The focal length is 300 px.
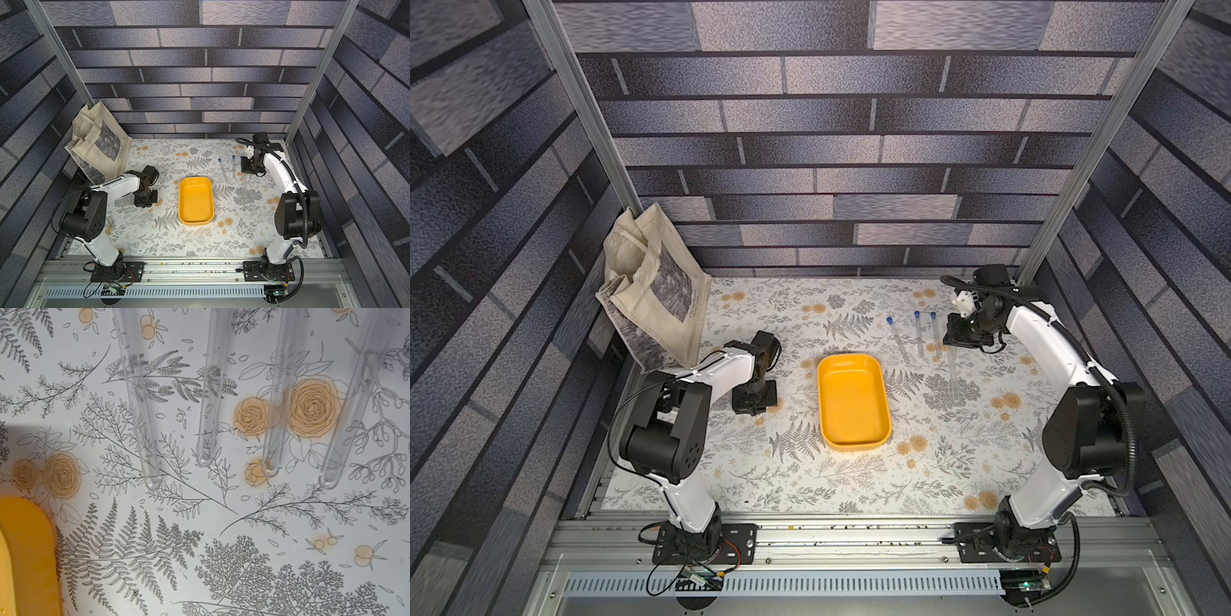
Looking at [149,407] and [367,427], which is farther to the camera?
[149,407]

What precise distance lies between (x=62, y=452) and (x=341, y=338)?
23.5 cm

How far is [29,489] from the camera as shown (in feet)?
0.876

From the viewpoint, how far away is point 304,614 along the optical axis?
22.7 centimetres

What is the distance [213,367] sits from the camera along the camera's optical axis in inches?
9.14

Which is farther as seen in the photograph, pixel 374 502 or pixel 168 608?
pixel 168 608

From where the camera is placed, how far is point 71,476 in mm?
259

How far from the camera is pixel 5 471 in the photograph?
0.271 m

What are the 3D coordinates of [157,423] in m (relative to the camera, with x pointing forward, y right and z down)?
(0.243, -0.039, -0.028)

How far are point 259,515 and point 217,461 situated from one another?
5.1 cm

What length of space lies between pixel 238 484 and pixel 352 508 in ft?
0.271

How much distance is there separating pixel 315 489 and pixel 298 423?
0.047 metres

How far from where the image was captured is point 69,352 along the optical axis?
0.835 feet

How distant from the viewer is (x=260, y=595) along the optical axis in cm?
23.2

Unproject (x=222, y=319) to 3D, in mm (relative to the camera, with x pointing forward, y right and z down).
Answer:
(230, 12, -96)

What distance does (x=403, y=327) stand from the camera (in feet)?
0.694

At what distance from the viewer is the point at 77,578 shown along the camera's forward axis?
0.857 feet

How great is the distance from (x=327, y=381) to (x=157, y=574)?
0.192 m

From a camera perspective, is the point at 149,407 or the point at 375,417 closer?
the point at 375,417

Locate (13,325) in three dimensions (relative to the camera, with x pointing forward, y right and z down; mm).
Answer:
(264, -172, -113)

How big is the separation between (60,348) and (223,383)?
14.5cm
